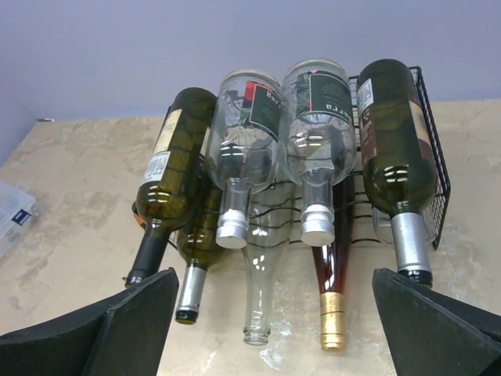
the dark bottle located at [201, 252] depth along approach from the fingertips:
21cm
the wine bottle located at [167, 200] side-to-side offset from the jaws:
Left: 13cm
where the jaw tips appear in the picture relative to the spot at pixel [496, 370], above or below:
Above
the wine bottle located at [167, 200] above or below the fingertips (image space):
Above
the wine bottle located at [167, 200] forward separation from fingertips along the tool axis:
20cm
